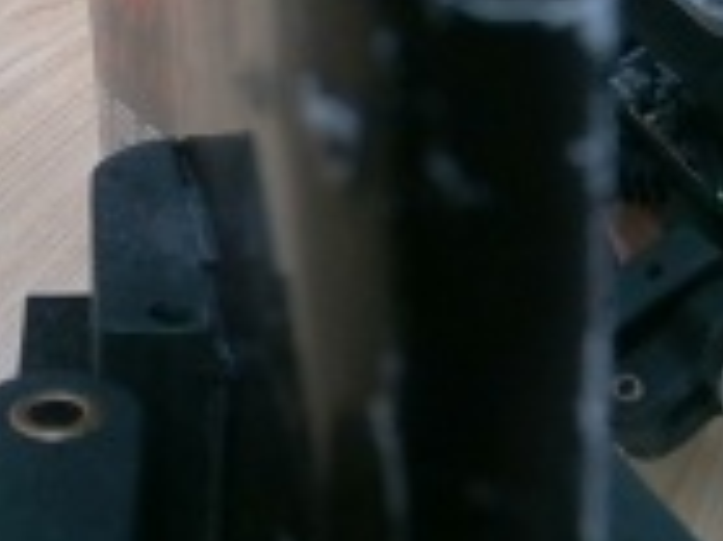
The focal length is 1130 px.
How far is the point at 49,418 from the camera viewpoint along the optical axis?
73mm

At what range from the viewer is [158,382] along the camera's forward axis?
0.084 m

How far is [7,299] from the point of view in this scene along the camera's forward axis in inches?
10.94

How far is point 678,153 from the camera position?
0.230 metres

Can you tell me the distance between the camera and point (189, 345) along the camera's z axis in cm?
8.4
